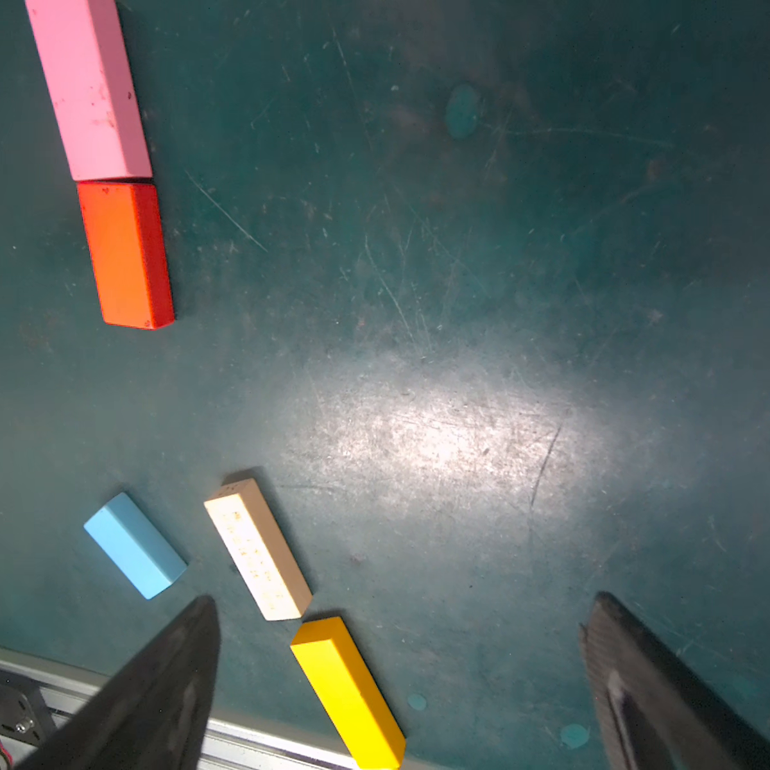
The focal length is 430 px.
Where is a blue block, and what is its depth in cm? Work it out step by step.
Pixel: (124, 533)
Endpoints: (102, 507), (169, 585)
Apparent size = √((169 − 102)² + (585 − 507)²) = 103 px
True size ≈ 5.8 cm
Distance from the camera = focal length × true size / apparent size = 430 × 5.8 / 103 = 24.2 cm
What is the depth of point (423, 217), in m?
0.168
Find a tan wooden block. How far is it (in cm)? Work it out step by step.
Pixel: (239, 511)
Endpoints: (226, 485), (294, 619)
Apparent size = √((294 − 226)² + (619 − 485)²) = 150 px
True size ≈ 8.0 cm
Distance from the camera = focal length × true size / apparent size = 430 × 8.0 / 150 = 22.9 cm
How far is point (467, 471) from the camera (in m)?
0.197
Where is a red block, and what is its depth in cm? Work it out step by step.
Pixel: (120, 206)
Endpoints: (92, 259), (163, 247)
Apparent size = √((163 − 92)² + (259 − 247)²) = 72 px
True size ≈ 3.3 cm
Distance from the camera = focal length × true size / apparent size = 430 × 3.3 / 72 = 19.7 cm
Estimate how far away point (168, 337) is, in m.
0.218
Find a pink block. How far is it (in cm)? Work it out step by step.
Pixel: (77, 30)
Endpoints: (51, 96), (131, 79)
Apparent size = √((131 − 51)² + (96 − 79)²) = 82 px
True size ≈ 3.3 cm
Distance from the camera = focal length × true size / apparent size = 430 × 3.3 / 82 = 17.3 cm
